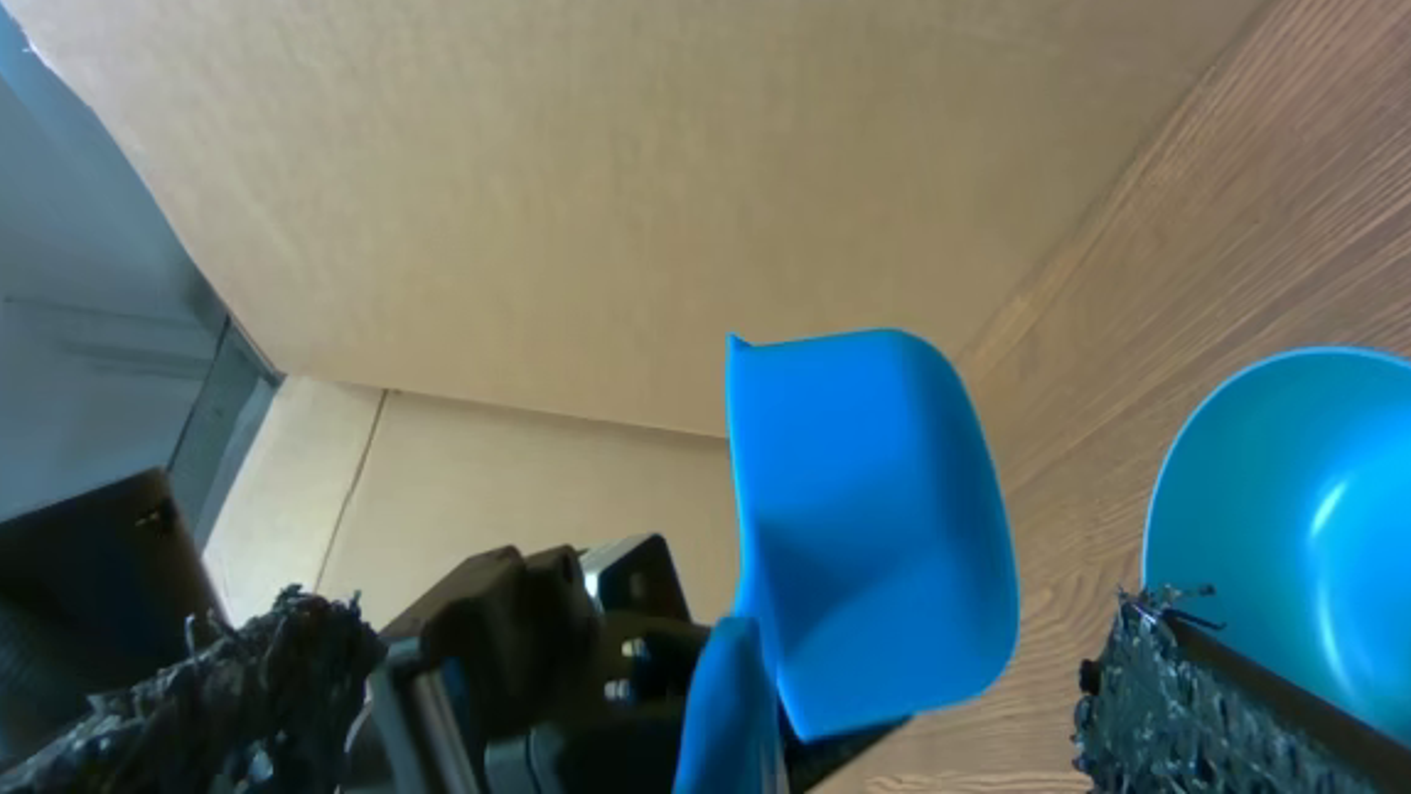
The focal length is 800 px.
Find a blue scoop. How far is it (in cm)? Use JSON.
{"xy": [878, 576], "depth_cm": 13.9}
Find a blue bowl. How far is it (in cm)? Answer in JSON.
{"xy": [1343, 502], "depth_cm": 30.4}
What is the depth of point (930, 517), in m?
0.139
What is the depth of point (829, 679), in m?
0.139
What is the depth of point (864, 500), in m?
0.139
